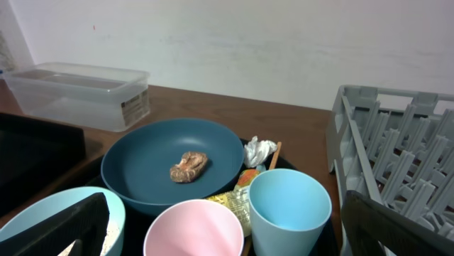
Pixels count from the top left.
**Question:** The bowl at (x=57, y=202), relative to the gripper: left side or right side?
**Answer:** Looks like left.

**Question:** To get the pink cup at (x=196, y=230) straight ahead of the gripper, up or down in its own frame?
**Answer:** It's down.

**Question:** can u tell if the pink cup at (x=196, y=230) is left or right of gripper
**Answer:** For the pink cup at (x=196, y=230), it's left.

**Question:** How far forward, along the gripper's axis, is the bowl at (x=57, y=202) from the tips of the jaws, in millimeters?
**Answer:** I'd say 112 millimeters.

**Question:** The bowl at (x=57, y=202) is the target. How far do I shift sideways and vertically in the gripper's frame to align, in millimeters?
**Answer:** Move the gripper 176 millimeters left and 100 millimeters down.

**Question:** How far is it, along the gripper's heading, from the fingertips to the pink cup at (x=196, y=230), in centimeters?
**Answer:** Roughly 8 centimeters.

